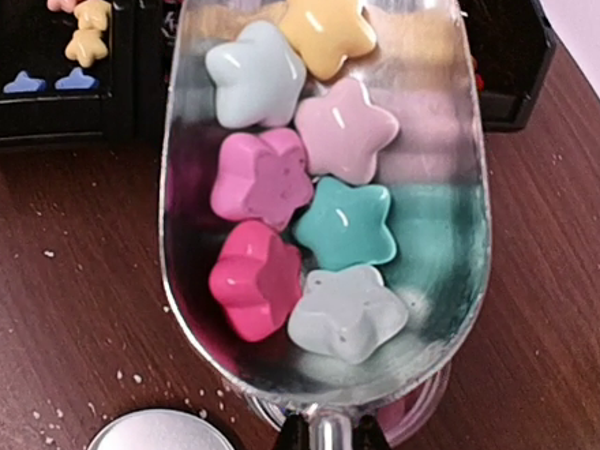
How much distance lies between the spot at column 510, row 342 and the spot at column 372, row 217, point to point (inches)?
10.6 inches
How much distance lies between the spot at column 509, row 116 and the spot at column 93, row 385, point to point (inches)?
11.6 inches
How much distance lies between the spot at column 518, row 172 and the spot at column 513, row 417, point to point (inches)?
7.9 inches
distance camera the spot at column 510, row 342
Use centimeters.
31.3 centimeters
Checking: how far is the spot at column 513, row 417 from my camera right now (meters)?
0.297 meters
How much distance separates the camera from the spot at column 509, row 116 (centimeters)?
27.1 centimeters
